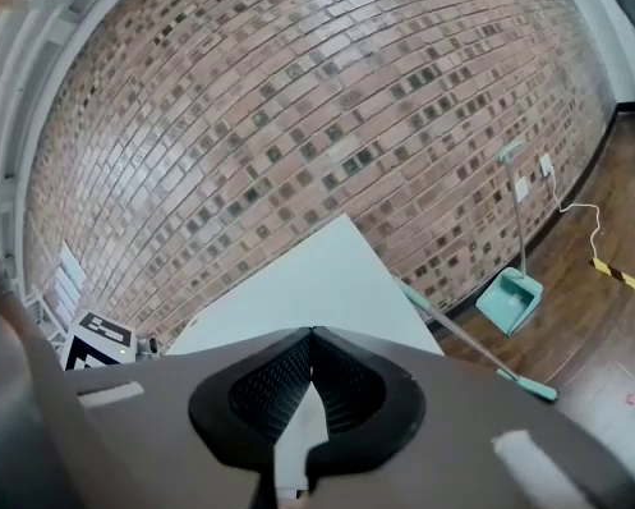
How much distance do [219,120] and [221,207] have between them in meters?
0.291

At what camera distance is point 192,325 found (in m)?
0.674

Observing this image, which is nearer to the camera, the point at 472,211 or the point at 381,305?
the point at 381,305

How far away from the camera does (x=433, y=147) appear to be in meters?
0.528

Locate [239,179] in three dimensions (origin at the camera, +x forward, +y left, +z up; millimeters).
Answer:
(568, 253, 239)

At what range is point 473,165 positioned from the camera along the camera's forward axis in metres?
0.545

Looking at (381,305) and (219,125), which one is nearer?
(381,305)

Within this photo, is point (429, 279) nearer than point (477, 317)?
Yes

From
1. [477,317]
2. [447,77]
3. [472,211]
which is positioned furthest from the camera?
[477,317]

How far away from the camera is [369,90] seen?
0.460 meters

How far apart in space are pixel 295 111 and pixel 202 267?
25.79 inches

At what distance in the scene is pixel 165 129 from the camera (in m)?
0.486

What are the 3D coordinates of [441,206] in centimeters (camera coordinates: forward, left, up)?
(60.6, -44.2, 16.2)

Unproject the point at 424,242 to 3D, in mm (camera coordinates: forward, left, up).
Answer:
(658, -394, 38)

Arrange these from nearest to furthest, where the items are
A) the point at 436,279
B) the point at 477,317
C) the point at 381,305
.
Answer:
the point at 381,305
the point at 436,279
the point at 477,317

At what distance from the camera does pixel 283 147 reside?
20.96 inches

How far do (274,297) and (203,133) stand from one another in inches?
22.31

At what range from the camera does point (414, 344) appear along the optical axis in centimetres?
15.0

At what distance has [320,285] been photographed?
1.122ft

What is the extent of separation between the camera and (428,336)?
14.7 centimetres

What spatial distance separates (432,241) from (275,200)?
0.581 m

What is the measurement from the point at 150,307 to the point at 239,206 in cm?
75.4

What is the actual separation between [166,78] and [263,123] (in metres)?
0.442
